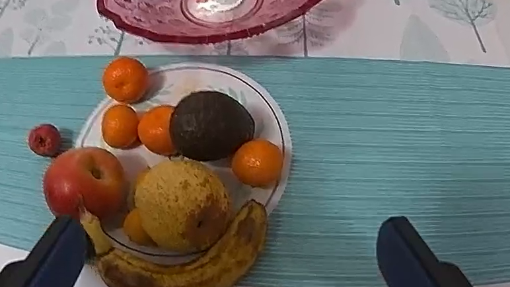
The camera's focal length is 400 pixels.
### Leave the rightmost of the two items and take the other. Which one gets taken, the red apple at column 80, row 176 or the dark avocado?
the red apple

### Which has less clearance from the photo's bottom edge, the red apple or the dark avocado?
the red apple

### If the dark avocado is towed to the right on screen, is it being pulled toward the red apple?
no

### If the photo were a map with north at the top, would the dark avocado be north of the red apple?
yes

